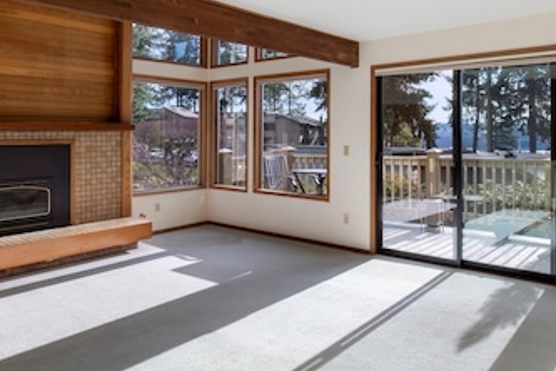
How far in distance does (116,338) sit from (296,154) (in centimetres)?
332

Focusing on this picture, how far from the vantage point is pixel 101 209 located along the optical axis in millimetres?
5433

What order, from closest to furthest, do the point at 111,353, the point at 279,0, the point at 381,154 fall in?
1. the point at 111,353
2. the point at 279,0
3. the point at 381,154

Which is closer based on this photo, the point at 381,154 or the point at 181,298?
the point at 181,298

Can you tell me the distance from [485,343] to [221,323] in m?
1.65

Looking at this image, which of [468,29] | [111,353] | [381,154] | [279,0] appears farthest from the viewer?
[381,154]

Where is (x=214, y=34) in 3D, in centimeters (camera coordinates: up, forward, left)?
(118, 373, 49)

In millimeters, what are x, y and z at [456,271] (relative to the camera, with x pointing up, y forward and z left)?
(-764, 4546, -1634)

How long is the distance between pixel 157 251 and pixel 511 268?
3.48 meters

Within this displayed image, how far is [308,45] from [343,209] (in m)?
1.88

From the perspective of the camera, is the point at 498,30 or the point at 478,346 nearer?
the point at 478,346

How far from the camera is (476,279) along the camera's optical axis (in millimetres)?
4282

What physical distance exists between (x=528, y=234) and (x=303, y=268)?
6.68ft

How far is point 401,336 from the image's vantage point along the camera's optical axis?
3150mm

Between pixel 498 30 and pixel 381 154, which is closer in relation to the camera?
pixel 498 30

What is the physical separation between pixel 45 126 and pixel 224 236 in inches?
92.8

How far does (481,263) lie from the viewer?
15.0ft

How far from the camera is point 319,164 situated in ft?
18.9

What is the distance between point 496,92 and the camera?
14.2 feet

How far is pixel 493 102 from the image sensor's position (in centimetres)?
435

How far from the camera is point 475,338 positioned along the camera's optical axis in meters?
3.11

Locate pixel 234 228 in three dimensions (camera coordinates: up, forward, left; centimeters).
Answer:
(-52, 653, 55)

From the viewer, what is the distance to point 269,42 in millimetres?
4153
